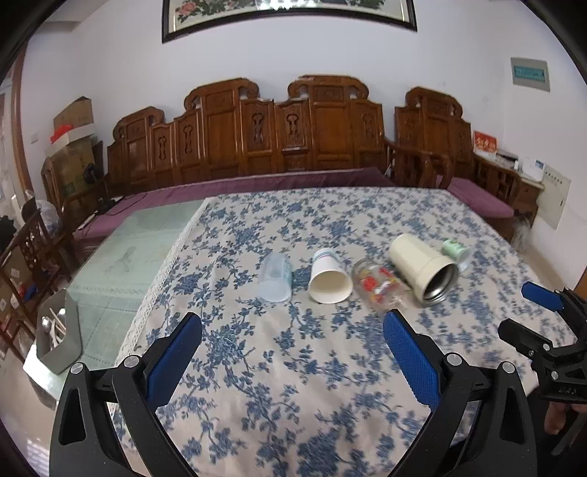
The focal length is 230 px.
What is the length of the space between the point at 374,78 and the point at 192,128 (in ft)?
4.173

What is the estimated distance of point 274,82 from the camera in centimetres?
115.5

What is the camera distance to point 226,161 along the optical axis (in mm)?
1337

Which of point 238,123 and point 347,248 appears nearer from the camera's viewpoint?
point 347,248

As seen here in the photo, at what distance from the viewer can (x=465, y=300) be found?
337mm

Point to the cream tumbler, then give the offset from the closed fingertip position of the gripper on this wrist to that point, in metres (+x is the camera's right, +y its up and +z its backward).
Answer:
[422,269], offset (0.210, 0.002, -0.191)

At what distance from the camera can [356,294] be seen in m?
0.383

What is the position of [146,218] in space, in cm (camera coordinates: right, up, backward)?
(-55.3, 11.5, -71.6)

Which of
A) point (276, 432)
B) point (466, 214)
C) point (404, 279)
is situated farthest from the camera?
point (466, 214)

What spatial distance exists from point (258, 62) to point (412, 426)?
1714 mm

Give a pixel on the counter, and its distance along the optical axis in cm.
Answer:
(293, 385), 25.7 cm

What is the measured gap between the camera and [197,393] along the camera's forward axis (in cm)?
24.2

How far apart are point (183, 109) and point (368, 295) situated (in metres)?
1.627

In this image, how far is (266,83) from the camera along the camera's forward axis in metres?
1.159

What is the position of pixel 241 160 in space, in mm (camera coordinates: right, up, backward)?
(-327, 565, -1337)

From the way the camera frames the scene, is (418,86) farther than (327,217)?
Yes

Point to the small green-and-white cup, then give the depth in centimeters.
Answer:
(456,251), 38.0 centimeters

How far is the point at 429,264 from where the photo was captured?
12.44 inches

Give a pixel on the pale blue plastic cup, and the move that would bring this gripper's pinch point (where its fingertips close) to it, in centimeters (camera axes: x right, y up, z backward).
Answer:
[275,277], offset (-2.9, -1.1, -23.7)

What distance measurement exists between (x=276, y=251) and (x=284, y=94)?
1224 millimetres

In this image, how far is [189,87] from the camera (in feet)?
3.702

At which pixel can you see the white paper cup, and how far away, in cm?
[329, 277], 35.0 cm
